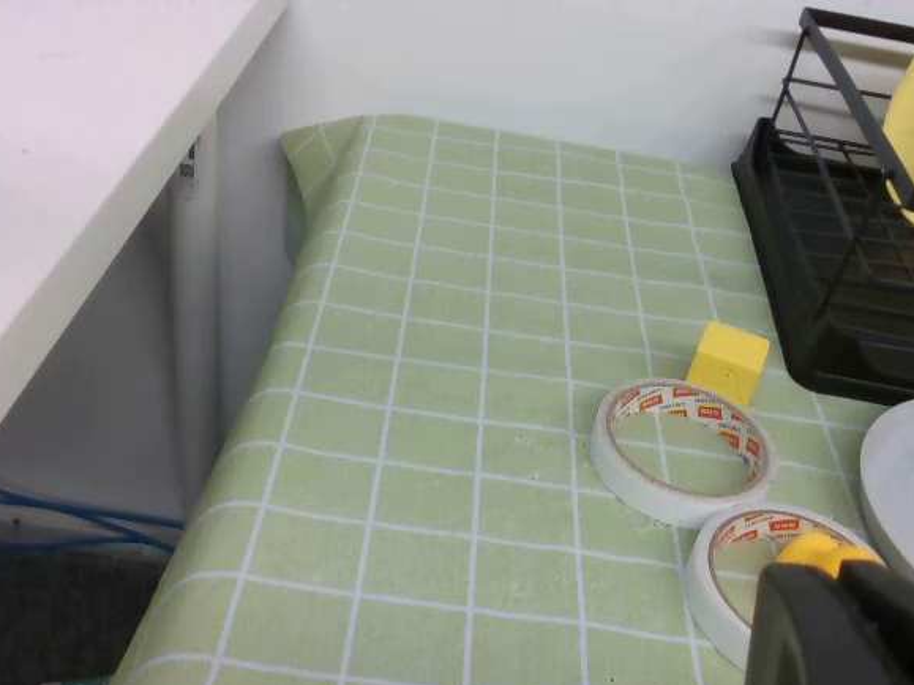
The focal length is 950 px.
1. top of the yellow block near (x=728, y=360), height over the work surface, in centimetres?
Approximately 3.9 cm.
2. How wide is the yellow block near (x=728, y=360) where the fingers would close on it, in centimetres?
Approximately 3.4 cm.
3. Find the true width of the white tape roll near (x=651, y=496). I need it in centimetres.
Approximately 9.0 cm.
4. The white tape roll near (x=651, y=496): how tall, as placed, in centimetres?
Approximately 1.8 cm.
